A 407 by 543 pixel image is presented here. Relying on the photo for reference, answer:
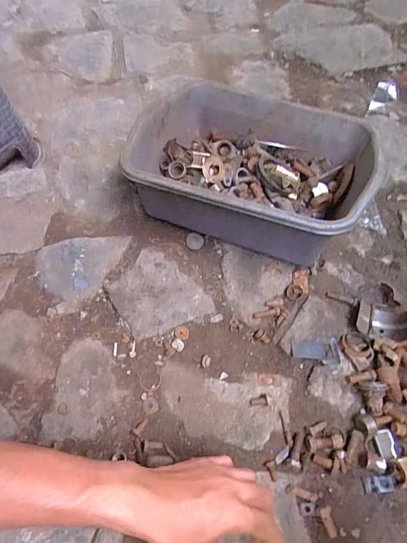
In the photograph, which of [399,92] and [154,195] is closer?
[154,195]

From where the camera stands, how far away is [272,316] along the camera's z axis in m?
0.502

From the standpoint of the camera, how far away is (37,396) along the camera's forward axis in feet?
1.459

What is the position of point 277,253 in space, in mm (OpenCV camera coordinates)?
(109, -27, 533)

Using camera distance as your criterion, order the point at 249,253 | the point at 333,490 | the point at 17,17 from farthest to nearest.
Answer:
the point at 17,17 > the point at 249,253 > the point at 333,490

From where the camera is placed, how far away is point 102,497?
10.81 inches

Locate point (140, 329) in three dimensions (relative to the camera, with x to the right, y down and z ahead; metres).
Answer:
(-0.086, 0.079, 0.486)

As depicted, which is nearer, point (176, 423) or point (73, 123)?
point (176, 423)

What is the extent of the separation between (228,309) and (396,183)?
1.287 ft

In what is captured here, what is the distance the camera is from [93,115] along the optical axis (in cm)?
70.8

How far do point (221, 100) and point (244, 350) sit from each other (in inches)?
15.87

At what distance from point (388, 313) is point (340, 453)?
0.206 meters

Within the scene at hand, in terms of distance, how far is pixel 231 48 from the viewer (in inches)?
34.50

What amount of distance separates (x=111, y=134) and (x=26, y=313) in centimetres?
36.6

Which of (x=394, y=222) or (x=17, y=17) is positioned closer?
(x=394, y=222)

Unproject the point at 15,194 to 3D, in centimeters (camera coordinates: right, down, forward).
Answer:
(-32.4, -13.2, 60.3)

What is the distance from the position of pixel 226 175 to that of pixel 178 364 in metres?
0.291

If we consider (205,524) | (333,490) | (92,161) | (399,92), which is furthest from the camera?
(399,92)

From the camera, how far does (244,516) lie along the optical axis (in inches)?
11.68

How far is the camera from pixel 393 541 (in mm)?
381

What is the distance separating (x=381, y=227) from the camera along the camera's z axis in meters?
0.586

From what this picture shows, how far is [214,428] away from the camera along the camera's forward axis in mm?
431

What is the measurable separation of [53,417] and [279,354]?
29.6cm
